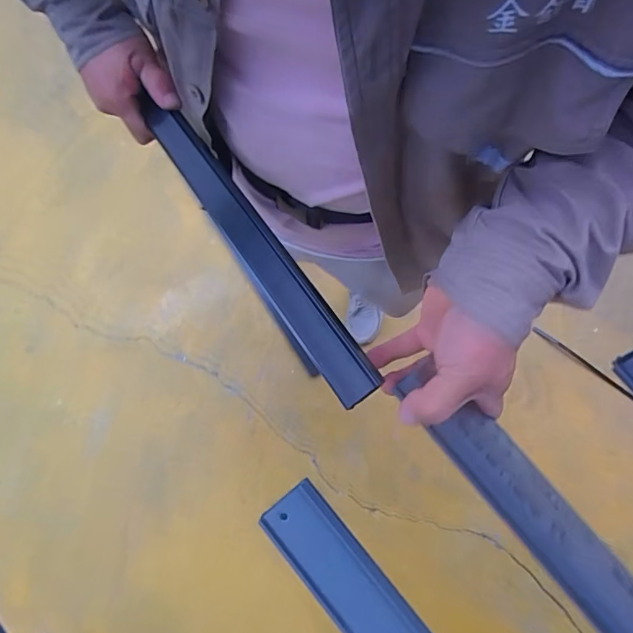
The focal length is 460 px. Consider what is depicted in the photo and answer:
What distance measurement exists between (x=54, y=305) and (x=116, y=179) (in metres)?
0.47

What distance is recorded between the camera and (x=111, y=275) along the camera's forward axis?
1.51 metres

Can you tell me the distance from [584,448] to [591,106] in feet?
4.85

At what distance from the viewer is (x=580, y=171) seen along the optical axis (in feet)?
0.95

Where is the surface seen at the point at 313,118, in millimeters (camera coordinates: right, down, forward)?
(-3, -154, 355)

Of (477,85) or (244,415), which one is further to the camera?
(244,415)

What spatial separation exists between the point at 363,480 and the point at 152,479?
0.66 meters

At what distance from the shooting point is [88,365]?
145.3 centimetres

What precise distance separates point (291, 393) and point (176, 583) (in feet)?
2.10

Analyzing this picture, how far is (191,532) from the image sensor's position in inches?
54.47

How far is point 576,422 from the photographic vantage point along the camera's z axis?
147.4 centimetres

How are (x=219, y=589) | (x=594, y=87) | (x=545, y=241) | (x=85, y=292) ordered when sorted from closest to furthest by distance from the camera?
(x=594, y=87), (x=545, y=241), (x=219, y=589), (x=85, y=292)

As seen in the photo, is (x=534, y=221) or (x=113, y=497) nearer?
(x=534, y=221)

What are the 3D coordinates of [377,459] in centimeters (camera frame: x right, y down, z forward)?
(18.4, 43.3, 138.2)

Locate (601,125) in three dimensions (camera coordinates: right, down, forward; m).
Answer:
(0.160, -0.107, 0.259)

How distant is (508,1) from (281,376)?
1260mm

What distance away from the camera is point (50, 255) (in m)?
1.51

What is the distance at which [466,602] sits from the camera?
4.478 ft

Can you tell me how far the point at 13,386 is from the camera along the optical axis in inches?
63.05

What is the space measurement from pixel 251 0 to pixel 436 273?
0.21 metres

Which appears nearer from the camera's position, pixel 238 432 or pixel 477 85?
pixel 477 85

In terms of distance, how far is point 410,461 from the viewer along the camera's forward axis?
54.69 inches

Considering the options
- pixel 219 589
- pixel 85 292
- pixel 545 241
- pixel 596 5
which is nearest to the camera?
pixel 596 5
